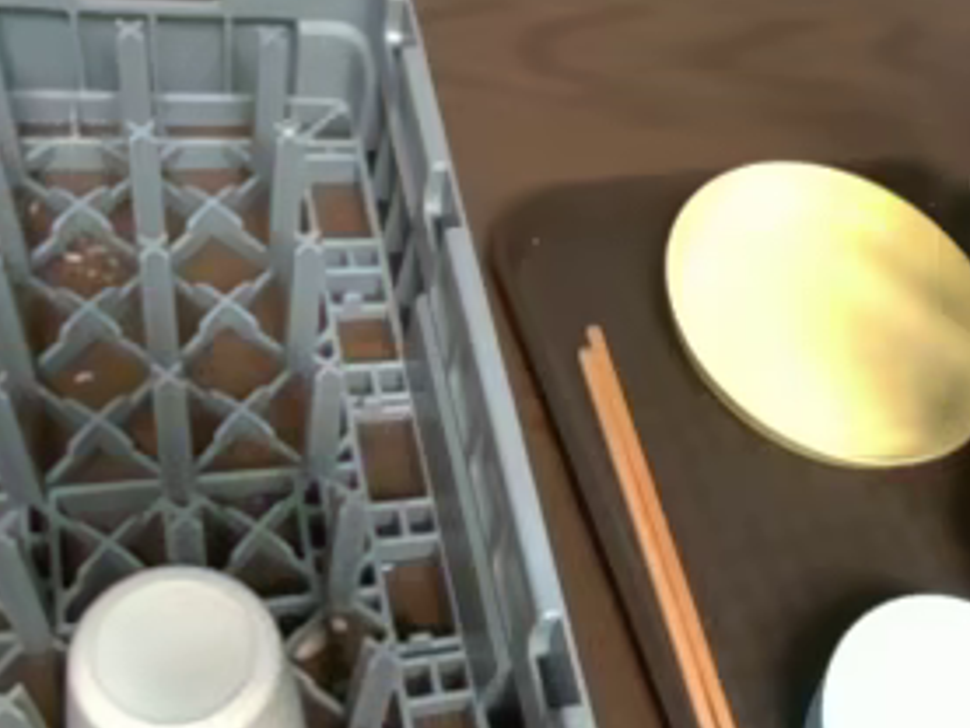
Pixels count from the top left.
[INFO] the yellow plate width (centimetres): 18.3
